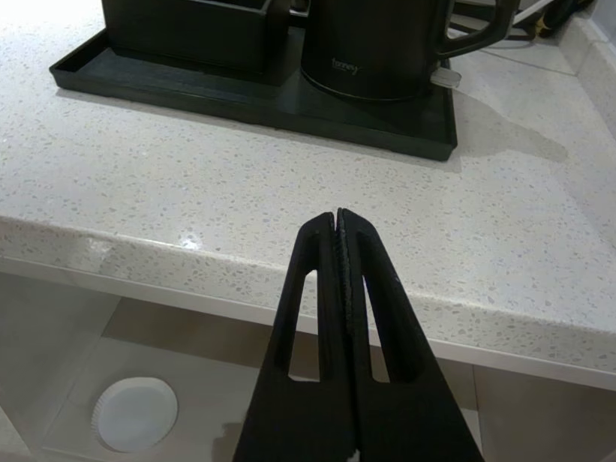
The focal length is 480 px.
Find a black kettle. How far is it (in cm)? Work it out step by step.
Position in the image: (380, 41)
Endpoints: (304, 38), (503, 38)
Apparent size = 503 − 304 = 199 px
Real size ≈ 17.9 cm
Distance = focal length × real size / apparent size = 480 × 17.9 / 199 = 43.2 cm
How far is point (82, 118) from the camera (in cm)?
38.2
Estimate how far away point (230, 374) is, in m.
0.70
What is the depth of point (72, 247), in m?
0.30
